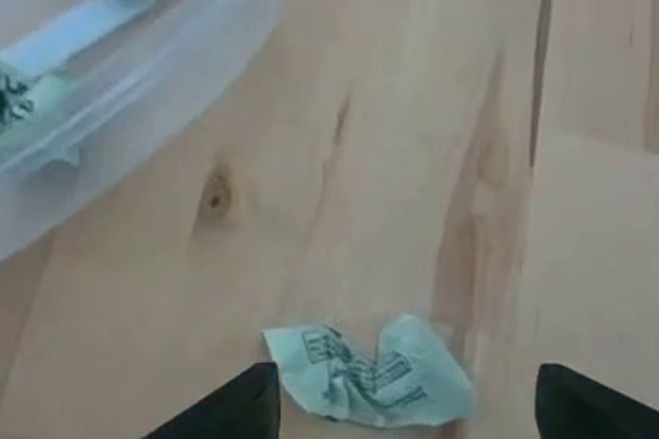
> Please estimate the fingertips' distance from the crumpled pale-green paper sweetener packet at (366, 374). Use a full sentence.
The distance from the fingertips to the crumpled pale-green paper sweetener packet at (366, 374) is 0.040 metres.
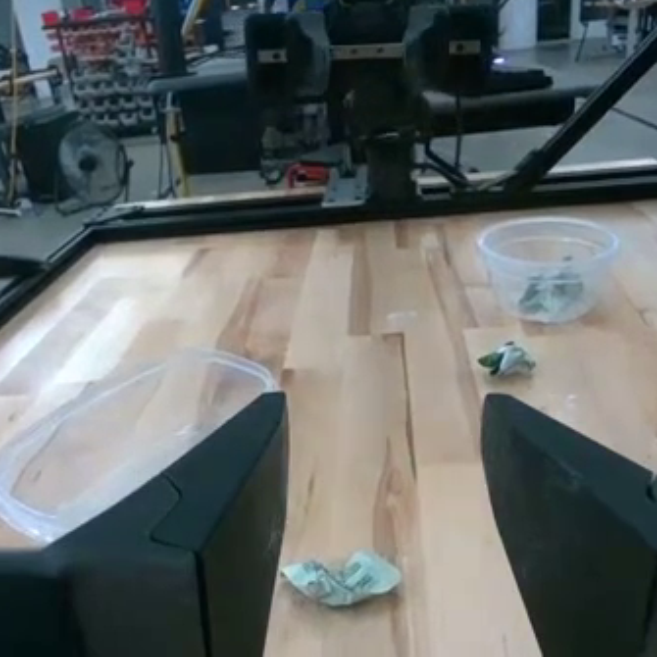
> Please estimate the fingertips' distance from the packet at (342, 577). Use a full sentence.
The distance from the fingertips to the packet at (342, 577) is 0.193 metres.
